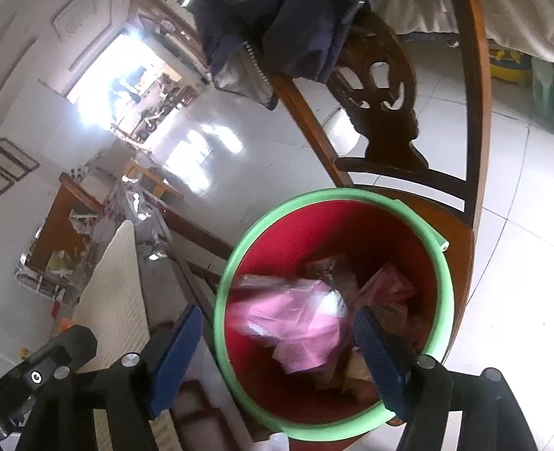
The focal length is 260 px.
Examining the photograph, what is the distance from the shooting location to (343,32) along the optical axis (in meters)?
0.26

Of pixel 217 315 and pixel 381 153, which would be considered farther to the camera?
pixel 381 153

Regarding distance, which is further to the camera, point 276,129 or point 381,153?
point 276,129

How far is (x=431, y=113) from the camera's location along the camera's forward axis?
104.3 centimetres

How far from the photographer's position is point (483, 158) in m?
0.28

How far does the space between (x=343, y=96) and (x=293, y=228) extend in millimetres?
261

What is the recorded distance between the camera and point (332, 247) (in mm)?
336

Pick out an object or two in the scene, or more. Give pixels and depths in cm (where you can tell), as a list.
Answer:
- wooden chair (473, 138): 26.5 cm
- pink wrapper (297, 327)
- red bin (402, 230): 23.8 cm

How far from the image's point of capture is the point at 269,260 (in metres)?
0.33

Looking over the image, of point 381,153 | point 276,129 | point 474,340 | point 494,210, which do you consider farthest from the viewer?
point 276,129

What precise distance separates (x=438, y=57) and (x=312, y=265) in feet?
5.96

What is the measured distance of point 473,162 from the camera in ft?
0.96

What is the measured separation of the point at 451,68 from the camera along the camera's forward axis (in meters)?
1.10

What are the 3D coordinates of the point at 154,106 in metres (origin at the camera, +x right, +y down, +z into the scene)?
(-2.370, -2.354, 4.222)

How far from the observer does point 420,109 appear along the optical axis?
109.6cm

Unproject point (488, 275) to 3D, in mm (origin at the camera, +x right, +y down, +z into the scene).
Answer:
(668, 143, 598)

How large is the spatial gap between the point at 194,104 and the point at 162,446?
4736mm

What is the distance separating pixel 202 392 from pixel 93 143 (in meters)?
3.95
